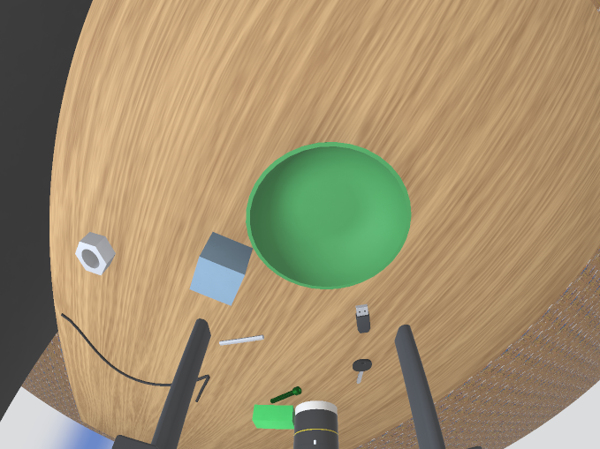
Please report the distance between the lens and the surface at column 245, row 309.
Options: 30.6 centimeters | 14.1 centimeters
30.6 centimeters
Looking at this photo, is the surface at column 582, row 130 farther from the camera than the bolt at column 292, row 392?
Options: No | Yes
No
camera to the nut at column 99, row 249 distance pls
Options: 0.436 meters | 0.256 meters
0.256 meters
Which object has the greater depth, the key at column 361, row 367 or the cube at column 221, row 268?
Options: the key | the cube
the key
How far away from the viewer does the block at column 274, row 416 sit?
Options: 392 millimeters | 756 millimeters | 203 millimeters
392 millimeters
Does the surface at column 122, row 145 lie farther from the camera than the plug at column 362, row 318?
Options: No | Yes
No
